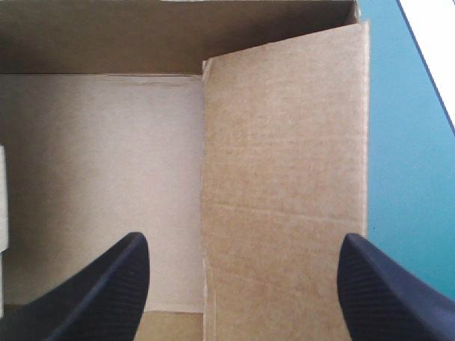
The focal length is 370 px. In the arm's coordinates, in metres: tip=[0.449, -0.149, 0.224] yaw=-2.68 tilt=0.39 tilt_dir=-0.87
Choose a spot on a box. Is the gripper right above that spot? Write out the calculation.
Box: pixel (108, 141)
Spot straight below the gripper: (259, 209)
Gap right in the image ≈ -0.116 m
Gap up in the image ≈ 0.049 m
Image right, in the arm's axes = (cos(yaw), sin(yaw)) = (cos(-2.68), sin(-2.68)) = (-0.895, -0.445)
Image up, in the arm's axes = (-sin(yaw), cos(yaw)) = (0.445, -0.895)
Move = gap right × image right + gap up × image up = -0.116 × (-0.895, -0.445) + 0.049 × (0.445, -0.895) = (0.126, 0.008) m
Goal = tip + move = (0.449, -0.149) + (0.126, 0.008) = (0.575, -0.141) m
Distance to move = √(0.126² + 0.008²) = 0.126 m
Lined up (within 0.02 m)? 0.126 ≥ 0.02, so no
